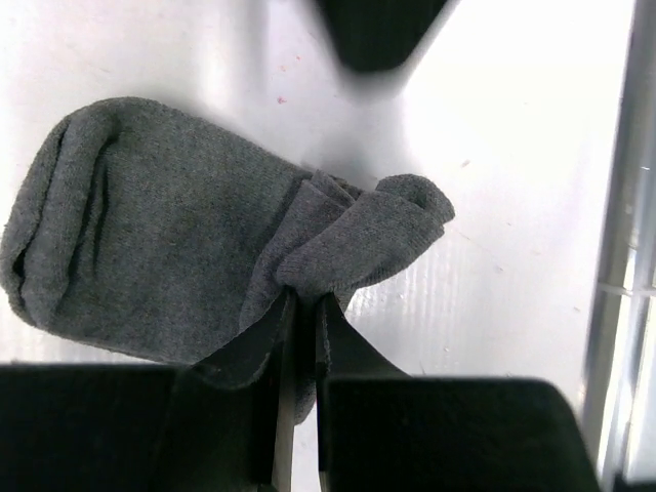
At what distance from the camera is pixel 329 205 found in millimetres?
143

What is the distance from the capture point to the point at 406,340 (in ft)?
0.582

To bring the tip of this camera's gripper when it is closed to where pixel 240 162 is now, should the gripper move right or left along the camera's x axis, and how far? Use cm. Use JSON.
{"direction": "left", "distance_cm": 2.6}

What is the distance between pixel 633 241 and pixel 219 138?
19.8 centimetres

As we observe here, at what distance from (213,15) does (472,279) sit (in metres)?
0.150

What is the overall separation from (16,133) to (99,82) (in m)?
0.033

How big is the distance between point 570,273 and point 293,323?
149 mm

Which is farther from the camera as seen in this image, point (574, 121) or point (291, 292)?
point (574, 121)

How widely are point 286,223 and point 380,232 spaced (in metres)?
0.038

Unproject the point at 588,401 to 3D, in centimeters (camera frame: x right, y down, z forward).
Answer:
(13.3, 7.8, 20.2)

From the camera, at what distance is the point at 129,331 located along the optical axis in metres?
0.146

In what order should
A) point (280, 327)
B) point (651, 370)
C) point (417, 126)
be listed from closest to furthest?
1. point (280, 327)
2. point (417, 126)
3. point (651, 370)

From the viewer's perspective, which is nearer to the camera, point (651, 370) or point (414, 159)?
point (414, 159)

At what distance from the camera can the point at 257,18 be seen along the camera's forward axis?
0.489ft

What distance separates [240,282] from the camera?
0.152 meters

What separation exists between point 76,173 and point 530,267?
0.615 ft

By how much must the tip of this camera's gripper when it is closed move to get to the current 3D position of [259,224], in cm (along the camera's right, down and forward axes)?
(-1.9, -2.7, 0.2)

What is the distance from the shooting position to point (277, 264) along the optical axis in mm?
143

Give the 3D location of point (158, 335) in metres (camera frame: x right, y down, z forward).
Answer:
(-0.062, 0.032, 0.148)

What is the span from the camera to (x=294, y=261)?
0.136 m

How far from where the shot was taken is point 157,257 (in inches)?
5.72

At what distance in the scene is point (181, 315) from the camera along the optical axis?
14.9 cm

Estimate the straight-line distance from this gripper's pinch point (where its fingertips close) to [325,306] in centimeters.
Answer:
3.0

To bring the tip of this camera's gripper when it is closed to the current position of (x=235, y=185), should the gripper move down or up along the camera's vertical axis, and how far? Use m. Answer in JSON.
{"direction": "up", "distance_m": 0.041}

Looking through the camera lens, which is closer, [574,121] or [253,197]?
[253,197]

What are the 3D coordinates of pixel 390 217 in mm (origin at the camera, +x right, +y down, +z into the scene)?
(19, -9, 123)

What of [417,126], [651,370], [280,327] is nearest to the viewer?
[280,327]
